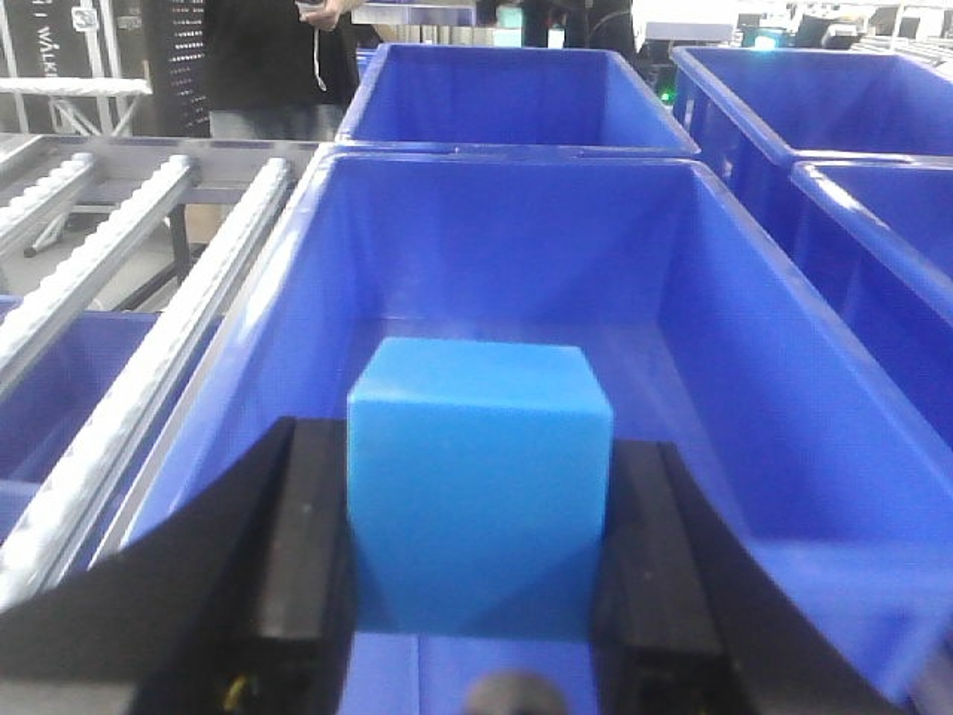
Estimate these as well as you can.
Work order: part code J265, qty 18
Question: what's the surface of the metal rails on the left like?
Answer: They look ridged, with rows of small rollers along them.

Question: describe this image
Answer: A dark two-jaw gripper holds a light blue block over an empty blue bin, with more blue bins, metal roller rails and a person in a black top behind.

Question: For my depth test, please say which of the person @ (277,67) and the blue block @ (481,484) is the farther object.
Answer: person

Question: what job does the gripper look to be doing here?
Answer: moving a block over a bin

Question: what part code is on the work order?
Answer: J265

